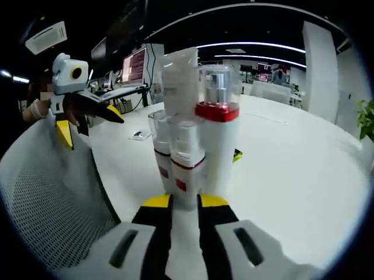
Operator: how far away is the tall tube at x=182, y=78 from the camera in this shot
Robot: 114 mm
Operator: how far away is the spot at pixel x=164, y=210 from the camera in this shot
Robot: 77 mm
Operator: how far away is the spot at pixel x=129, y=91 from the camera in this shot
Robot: 559 mm
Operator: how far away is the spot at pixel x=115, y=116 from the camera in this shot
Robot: 211 mm
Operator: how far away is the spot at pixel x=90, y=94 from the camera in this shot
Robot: 192 mm
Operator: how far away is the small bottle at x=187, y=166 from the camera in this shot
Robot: 106 mm
